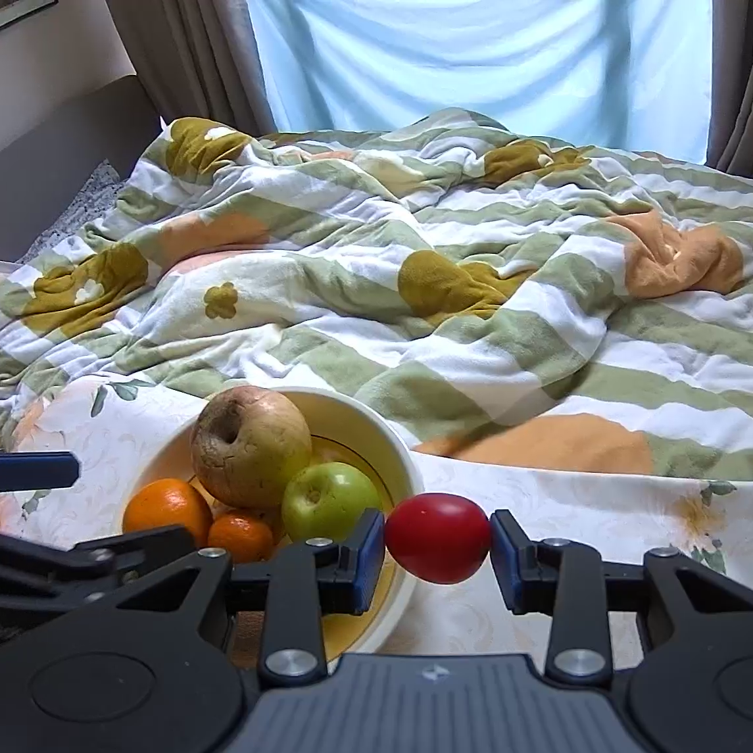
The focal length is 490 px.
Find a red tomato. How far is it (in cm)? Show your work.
Position in the image: (439, 535)
Edges: (437, 493), (437, 583)
Apparent size = 583 - 493 = 90 px
Physical size: about 2.5 cm
Depth = focal length * physical size / apparent size = 490 * 2.5 / 90 = 13.6 cm
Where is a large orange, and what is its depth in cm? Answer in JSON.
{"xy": [169, 500], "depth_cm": 24.2}
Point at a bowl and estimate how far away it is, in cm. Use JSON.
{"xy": [348, 431], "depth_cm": 29.5}
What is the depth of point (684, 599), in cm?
7.0
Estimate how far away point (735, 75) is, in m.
0.772
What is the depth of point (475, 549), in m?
0.127
